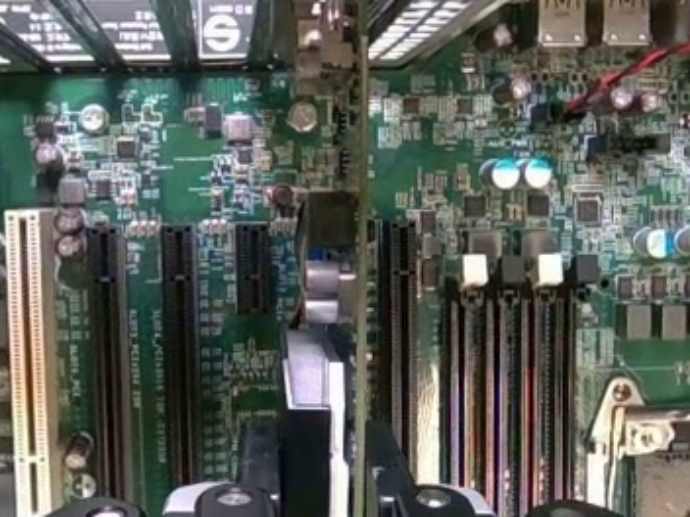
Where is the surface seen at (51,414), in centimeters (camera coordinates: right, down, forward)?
(-8.1, 4.3, 20.5)

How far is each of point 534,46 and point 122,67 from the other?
112mm

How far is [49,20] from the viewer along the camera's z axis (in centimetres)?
15.2

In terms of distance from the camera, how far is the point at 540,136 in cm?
22.8

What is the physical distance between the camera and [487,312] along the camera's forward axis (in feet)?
0.744

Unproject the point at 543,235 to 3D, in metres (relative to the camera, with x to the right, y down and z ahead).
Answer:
(0.056, -0.007, 0.229)

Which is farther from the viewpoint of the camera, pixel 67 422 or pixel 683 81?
pixel 683 81

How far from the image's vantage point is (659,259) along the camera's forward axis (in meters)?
0.236

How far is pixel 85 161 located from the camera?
0.208 metres

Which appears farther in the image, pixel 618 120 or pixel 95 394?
pixel 618 120

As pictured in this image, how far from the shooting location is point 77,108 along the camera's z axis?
0.680ft

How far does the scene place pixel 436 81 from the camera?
0.730 feet

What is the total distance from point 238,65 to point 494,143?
0.076m

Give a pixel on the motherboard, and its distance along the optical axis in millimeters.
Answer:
(159, 161), 212 millimeters

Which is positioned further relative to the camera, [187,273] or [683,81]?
[683,81]

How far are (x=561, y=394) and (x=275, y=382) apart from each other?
0.272 feet

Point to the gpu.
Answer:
(316, 296)

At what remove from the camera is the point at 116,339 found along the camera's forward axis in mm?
210

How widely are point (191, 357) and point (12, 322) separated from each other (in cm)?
4.9
